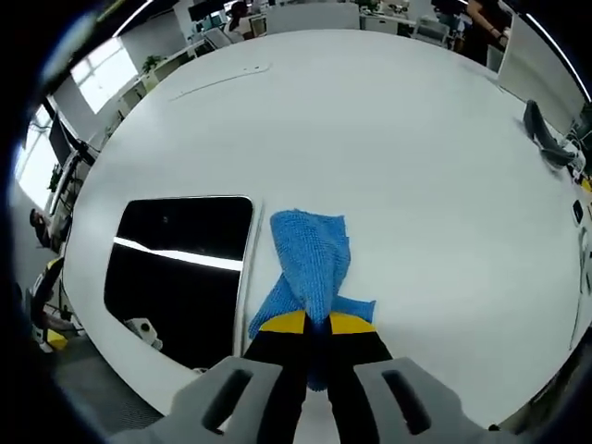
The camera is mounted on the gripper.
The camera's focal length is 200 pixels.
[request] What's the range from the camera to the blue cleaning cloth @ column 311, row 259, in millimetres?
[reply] In camera coordinates, the blue cleaning cloth @ column 311, row 259 has a depth of 112 millimetres.
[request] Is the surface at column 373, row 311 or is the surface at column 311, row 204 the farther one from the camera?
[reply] Of the surface at column 373, row 311 and the surface at column 311, row 204, the one with the larger depth is the surface at column 311, row 204.
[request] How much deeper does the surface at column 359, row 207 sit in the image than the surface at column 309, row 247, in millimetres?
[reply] The additional distance from the camera to the surface at column 359, row 207, beyond the surface at column 309, row 247, is 36 millimetres.
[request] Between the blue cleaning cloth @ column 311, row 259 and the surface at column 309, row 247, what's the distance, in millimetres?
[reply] Between the blue cleaning cloth @ column 311, row 259 and the surface at column 309, row 247, the distance is 8 millimetres.
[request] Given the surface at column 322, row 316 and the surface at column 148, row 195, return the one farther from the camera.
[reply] Between the surface at column 322, row 316 and the surface at column 148, row 195, the more distant from the lens is the surface at column 148, row 195.
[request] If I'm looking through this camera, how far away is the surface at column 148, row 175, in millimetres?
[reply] Along the camera's viewing axis, the surface at column 148, row 175 is 210 millimetres out.
